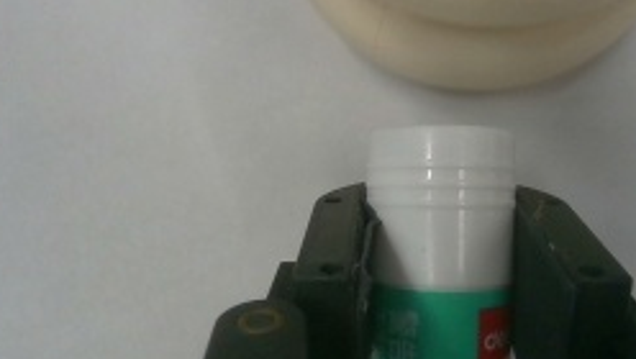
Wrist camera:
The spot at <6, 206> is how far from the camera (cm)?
roughly 17 centimetres
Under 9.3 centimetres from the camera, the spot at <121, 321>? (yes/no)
no
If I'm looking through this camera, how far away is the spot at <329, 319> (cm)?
roughly 7 centimetres
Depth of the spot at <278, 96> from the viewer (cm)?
roughly 16 centimetres
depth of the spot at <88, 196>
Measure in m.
roughly 0.17 metres
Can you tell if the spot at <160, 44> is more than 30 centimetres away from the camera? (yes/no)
no
